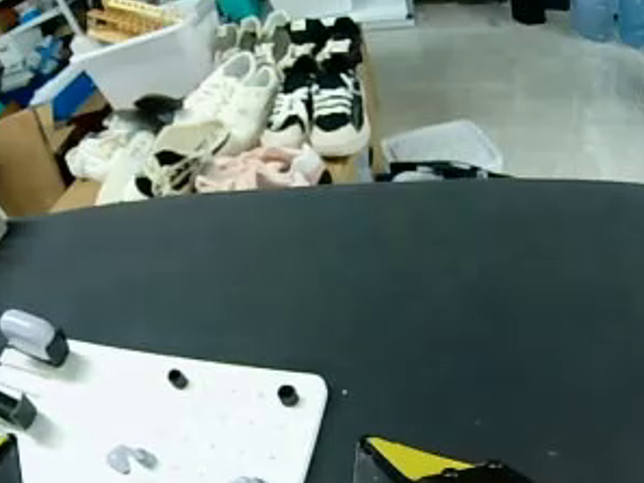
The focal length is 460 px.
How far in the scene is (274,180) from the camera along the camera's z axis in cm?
72.7

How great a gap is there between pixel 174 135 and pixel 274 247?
21.97 inches

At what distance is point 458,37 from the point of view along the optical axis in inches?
93.17

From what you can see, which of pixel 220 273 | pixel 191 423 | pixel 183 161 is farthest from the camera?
pixel 183 161

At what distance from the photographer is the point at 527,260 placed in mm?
325

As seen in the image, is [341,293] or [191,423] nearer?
[191,423]

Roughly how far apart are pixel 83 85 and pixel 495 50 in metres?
2.157

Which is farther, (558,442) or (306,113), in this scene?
(306,113)

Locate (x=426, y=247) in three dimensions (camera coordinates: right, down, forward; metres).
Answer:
(0.082, 0.004, 0.352)

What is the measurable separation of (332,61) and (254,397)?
85.5 cm

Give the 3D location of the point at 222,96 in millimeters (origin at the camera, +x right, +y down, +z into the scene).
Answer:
(-207, -324, 962)

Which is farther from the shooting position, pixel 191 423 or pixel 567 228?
pixel 567 228

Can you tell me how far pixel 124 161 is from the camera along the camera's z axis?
3.125 ft

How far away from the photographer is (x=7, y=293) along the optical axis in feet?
1.360

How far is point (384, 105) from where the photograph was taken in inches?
78.73

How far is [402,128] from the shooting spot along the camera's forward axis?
1.841m

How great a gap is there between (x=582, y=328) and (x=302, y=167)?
0.524 metres

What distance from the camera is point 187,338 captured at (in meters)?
0.332

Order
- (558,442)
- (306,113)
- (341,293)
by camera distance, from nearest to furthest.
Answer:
(558,442) → (341,293) → (306,113)

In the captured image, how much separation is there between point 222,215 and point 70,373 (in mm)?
202

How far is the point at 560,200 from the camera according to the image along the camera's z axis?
0.360 meters

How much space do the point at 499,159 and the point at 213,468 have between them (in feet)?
4.990

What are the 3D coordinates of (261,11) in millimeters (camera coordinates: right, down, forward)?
(-158, -768, 1389)
